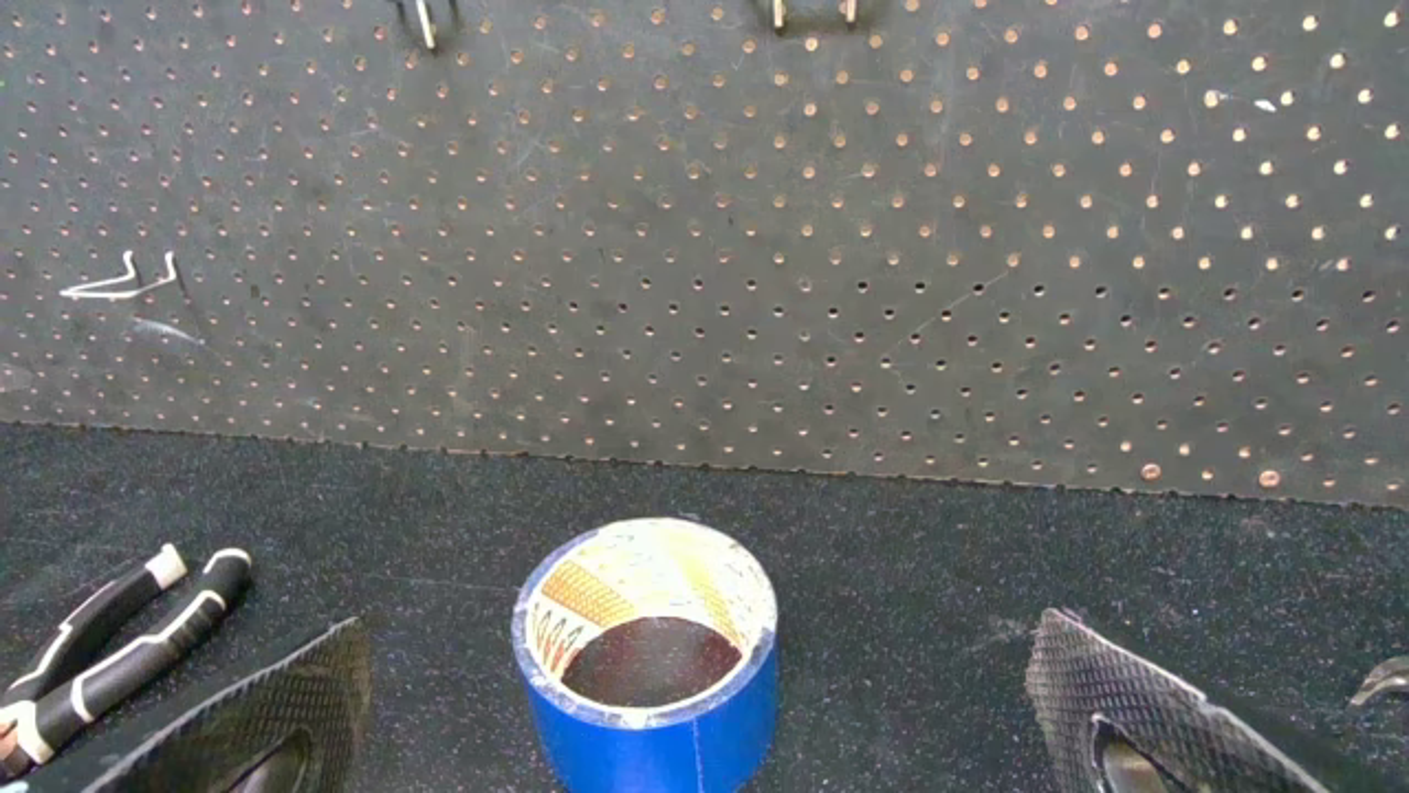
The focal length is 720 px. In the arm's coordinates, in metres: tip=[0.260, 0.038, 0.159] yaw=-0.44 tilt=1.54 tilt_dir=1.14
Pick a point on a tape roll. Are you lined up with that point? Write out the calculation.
Tape roll: at (657, 573)
Spot straight below the gripper: below the picture
Error right in the picture ≈ -0.028 m
Error up in the picture ≈ 0.146 m
Picture right, in the arm's axes = (cos(yaw), sin(yaw)) = (cos(-0.44), sin(-0.44)) = (0.905, -0.426)
Picture up, in the arm's axes = (-sin(yaw), cos(yaw)) = (0.426, 0.905)
Move = error right · picture right + error up · picture up = -0.028 · (0.905, -0.426) + 0.146 · (0.426, 0.905) = (0.037, 0.144) m
New position = tip + move = (0.260, 0.038) + (0.037, 0.144) = (0.297, 0.182) m
Length of the move = √(0.037² + 0.144²) = 0.149 m
Lined up (within 0.02 m)? 0.149 ≥ 0.02, so no
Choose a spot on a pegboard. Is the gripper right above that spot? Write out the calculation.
Pegboard: at (976, 239)
Spot straight below the gripper: below the picture
Error right in the picture ≈ 0.113 m
Error up in the picture ≈ 0.238 m
Picture right, in the arm's axes = (cos(yaw), sin(yaw)) = (cos(-0.44), sin(-0.44)) = (0.905, -0.426)
Picture up, in the arm's axes = (-sin(yaw), cos(yaw)) = (0.426, 0.905)
Move = error right · picture right + error up · picture up = 0.113 · (0.905, -0.426) + 0.238 · (0.426, 0.905) = (0.204, 0.167) m
New position = tip + move = (0.260, 0.038) + (0.204, 0.167) = (0.464, 0.205) m
Length of the move = √(0.204² + 0.167²) = 0.264 m
Lined up (within 0.02 m)? 0.264 ≥ 0.02, so no
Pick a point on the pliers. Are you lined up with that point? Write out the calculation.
Pliers: at (60, 694)
Spot straight below the gripper: below the picture
Error right in the picture ≈ -0.253 m
Error up in the picture ≈ 0.102 m
Picture right, in the arm's axes = (cos(yaw), sin(yaw)) = (cos(-0.44), sin(-0.44)) = (0.905, -0.426)
Picture up, in the arm's axes = (-sin(yaw), cos(yaw)) = (0.426, 0.905)
Move = error right · picture right + error up · picture up = -0.253 · (0.905, -0.426) + 0.102 · (0.426, 0.905) = (-0.186, 0.200) m
New position = tip + move = (0.260, 0.038) + (-0.186, 0.200) = (0.074, 0.238) m
Length of the move = √((-0.186)² + 0.200²) = 0.273 m
Lined up (within 0.02 m)? 0.273 ≥ 0.02, so no
